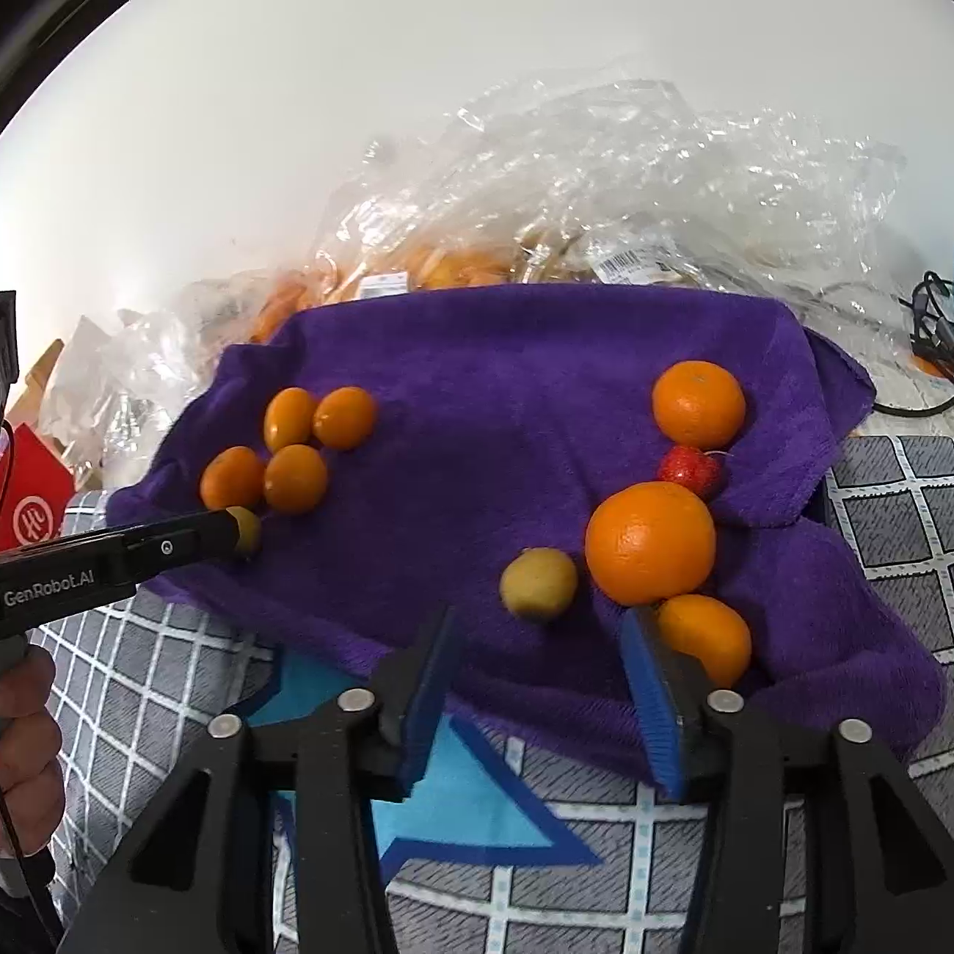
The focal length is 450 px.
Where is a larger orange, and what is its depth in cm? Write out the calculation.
Location: (651, 538)
Opposite edges: (586, 560), (713, 523)
Size in pixels = √((713 - 586)² + (560 - 523)²) = 132 px
Physical size ≈ 4.0 cm
Distance from the camera = focal length · physical size / size in pixels = 450 · 4.0 / 132 = 13.6 cm
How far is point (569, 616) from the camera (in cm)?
15.1
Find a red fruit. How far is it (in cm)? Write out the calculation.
Location: (687, 468)
Opposite edges: (662, 458), (719, 481)
Size in pixels = √((719 - 662)² + (481 - 458)²) = 61 px
Physical size ≈ 2.2 cm
Distance from the camera = focal length · physical size / size in pixels = 450 · 2.2 / 61 = 16.2 cm
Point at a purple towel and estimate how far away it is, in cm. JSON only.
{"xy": [513, 398], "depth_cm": 22.4}
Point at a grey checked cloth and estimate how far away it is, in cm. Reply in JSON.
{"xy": [912, 494], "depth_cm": 14.9}
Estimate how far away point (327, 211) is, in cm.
28.3
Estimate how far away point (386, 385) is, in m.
0.253
